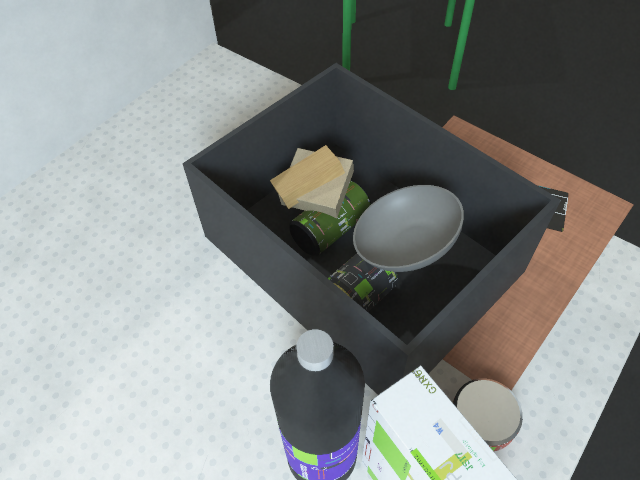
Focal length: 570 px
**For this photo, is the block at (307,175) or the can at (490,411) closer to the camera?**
can

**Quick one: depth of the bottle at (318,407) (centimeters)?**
49.2

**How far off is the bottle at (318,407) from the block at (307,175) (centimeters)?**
42.1

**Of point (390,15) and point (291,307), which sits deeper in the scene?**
point (390,15)

